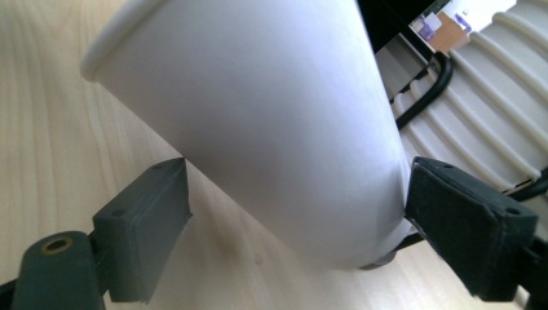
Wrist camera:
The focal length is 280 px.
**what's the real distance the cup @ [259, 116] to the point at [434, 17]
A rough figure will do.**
2207 millimeters

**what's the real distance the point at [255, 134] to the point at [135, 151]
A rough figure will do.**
109 millimeters

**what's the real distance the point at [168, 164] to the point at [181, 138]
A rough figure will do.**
16 millimeters

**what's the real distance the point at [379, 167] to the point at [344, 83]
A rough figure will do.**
30 millimeters

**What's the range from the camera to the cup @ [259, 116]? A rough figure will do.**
69 millimeters

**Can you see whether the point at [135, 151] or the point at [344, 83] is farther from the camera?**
the point at [135, 151]

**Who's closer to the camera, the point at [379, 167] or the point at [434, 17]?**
the point at [379, 167]

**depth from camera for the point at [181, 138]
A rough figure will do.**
80 millimeters

